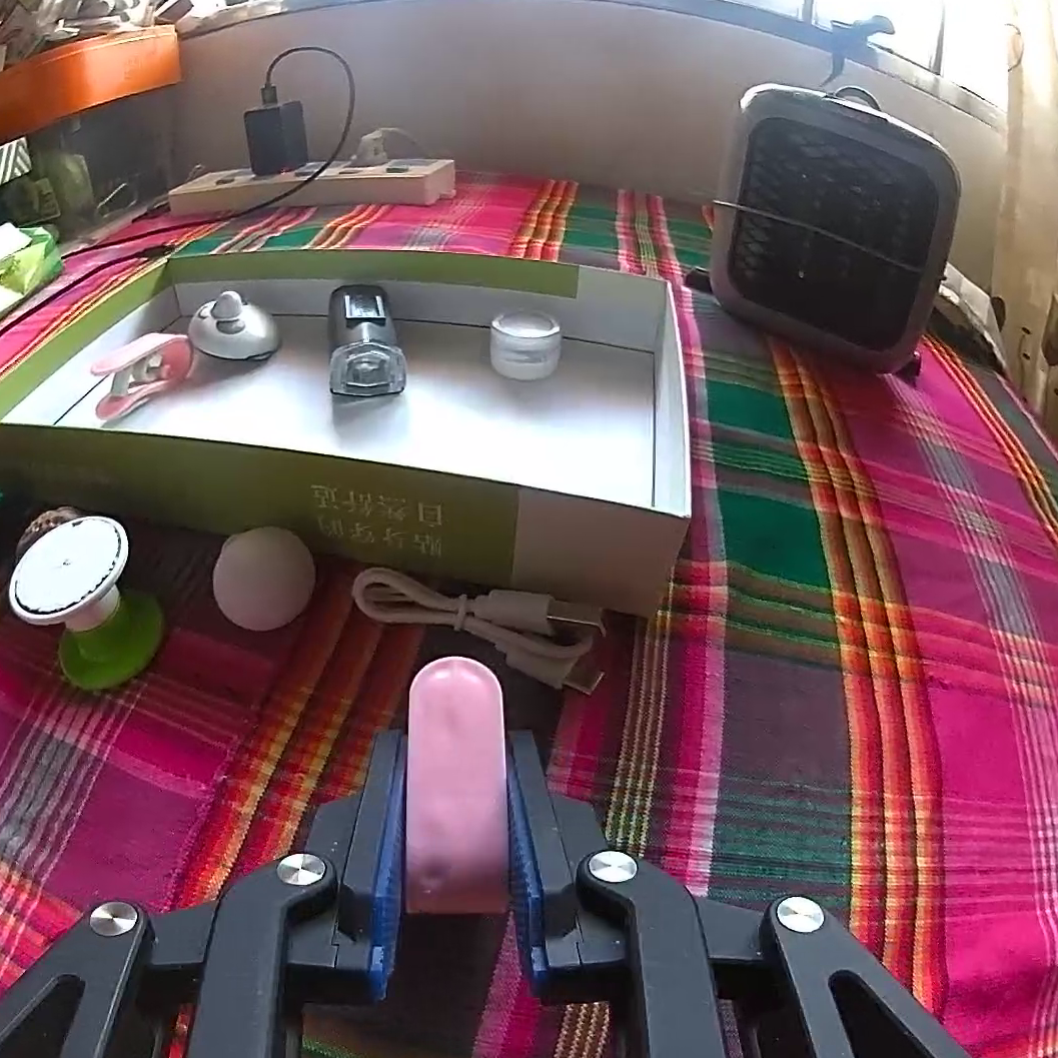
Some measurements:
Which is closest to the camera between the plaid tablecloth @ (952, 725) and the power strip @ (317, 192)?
The plaid tablecloth
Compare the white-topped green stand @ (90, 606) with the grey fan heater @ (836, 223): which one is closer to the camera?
The white-topped green stand
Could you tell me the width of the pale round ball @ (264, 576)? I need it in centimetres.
~2.5 cm
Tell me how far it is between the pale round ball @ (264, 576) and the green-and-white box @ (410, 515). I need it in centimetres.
~3.7 cm
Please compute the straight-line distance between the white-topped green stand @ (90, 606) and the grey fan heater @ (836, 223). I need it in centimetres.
~31.6 cm
